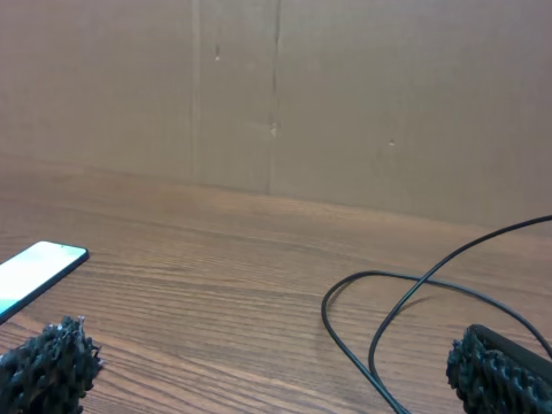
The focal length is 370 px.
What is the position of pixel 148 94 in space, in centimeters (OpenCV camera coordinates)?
(-22.2, -19.6, 65.1)

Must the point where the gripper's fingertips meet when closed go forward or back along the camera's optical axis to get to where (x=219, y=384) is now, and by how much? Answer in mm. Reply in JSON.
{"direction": "forward", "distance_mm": 206}

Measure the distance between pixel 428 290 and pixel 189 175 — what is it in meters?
0.45

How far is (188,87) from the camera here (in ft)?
2.06

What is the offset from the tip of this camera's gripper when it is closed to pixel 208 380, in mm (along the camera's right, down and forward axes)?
(-56, 107, 210)

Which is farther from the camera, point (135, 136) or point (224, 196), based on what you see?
point (135, 136)

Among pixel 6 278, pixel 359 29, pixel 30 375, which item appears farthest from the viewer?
pixel 359 29

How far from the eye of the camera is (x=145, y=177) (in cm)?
70.6

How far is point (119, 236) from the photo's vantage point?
0.51 meters

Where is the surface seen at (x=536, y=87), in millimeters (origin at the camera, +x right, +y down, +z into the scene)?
(356, -163, 500)

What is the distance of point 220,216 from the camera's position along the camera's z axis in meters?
0.57

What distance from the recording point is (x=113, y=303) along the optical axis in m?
0.39

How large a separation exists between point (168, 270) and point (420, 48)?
0.45 m

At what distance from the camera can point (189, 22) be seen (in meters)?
0.59

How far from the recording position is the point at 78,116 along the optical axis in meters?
0.70

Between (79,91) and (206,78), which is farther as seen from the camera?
(79,91)

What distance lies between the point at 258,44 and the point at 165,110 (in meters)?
0.20

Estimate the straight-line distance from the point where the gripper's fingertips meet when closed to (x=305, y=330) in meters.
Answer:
0.28

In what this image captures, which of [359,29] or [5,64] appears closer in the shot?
[359,29]

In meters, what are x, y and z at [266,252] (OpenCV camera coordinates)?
(-0.013, 0.059, 0.485)

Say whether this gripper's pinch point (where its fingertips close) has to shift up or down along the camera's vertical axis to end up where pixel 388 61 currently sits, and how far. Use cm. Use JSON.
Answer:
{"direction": "up", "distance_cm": 24.5}

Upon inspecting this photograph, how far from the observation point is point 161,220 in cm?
55.3

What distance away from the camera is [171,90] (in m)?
0.64

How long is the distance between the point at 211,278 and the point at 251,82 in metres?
0.33

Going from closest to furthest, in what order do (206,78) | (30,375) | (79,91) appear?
(30,375)
(206,78)
(79,91)

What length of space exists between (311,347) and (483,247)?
12.74 inches

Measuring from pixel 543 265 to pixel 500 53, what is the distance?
0.29 metres
